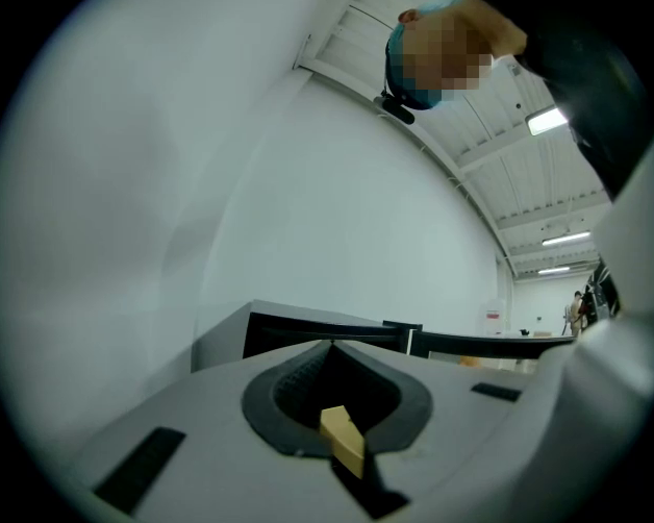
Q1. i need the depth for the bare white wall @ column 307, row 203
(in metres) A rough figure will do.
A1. 0.69 m.

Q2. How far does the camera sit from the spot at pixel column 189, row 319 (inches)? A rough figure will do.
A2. About 16 in.

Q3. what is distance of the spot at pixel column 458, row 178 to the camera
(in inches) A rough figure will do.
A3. 58 in from the camera.

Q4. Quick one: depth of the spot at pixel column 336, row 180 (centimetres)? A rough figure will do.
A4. 78 cm, roughly.

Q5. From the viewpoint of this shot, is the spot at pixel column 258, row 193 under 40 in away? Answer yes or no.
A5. Yes

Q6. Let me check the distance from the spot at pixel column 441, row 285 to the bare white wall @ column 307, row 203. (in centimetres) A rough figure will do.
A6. Around 113 cm, point to point.

